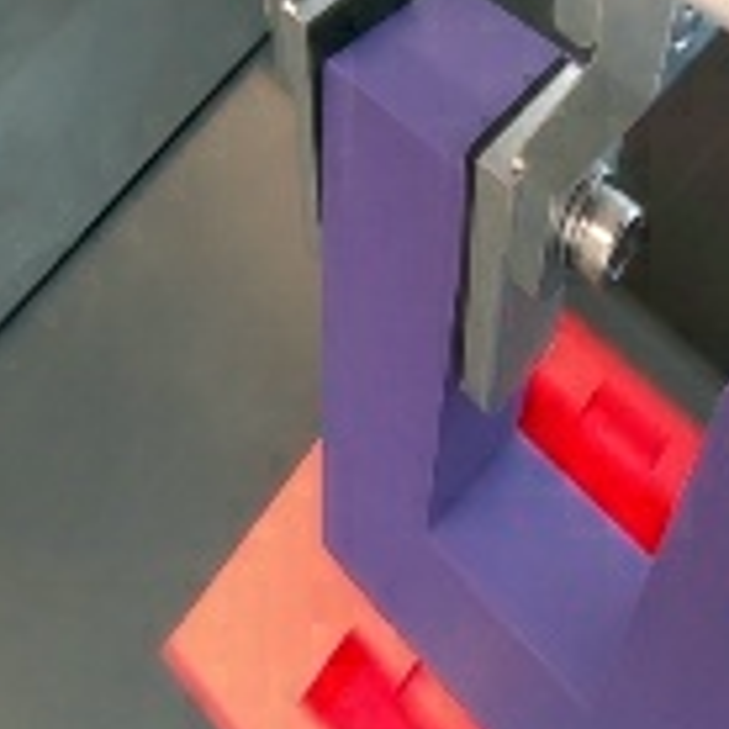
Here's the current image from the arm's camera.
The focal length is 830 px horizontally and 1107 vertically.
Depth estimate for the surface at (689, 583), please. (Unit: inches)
4.6 inches.
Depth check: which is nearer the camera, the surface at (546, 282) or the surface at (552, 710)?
The surface at (546, 282).
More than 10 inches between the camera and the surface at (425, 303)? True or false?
False.
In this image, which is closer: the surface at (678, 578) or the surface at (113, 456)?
The surface at (678, 578).
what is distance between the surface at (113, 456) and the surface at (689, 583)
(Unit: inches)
16.6 inches.
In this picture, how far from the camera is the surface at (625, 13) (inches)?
3.9 inches.
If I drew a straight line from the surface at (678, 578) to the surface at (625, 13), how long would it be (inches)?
2.3 inches.
